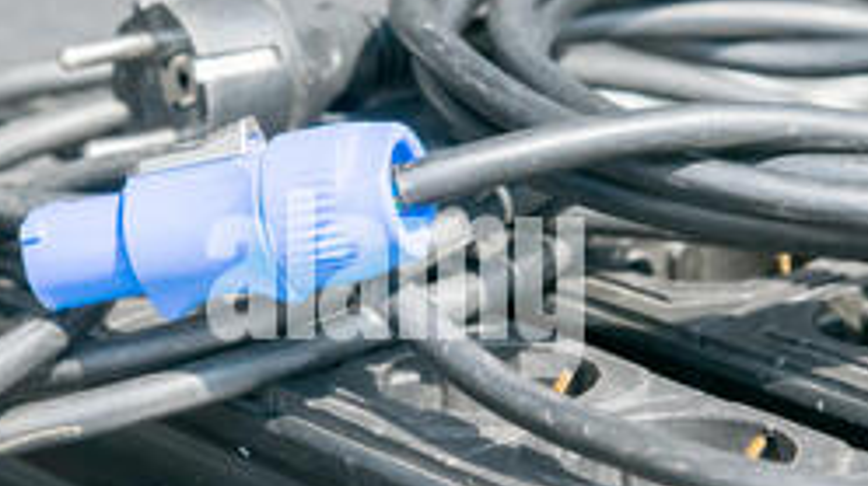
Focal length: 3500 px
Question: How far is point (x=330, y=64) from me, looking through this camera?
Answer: about 69.7 centimeters

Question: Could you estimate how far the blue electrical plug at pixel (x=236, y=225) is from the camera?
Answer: about 58.0 centimeters

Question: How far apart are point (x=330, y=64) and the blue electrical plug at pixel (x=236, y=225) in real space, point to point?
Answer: about 12.2 centimeters

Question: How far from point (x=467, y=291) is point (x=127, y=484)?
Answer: about 7.4 centimeters

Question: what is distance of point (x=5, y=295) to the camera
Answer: about 68.5 centimeters

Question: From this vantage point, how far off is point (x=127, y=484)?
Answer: about 65.1 centimeters

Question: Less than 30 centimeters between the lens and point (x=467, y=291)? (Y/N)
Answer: N

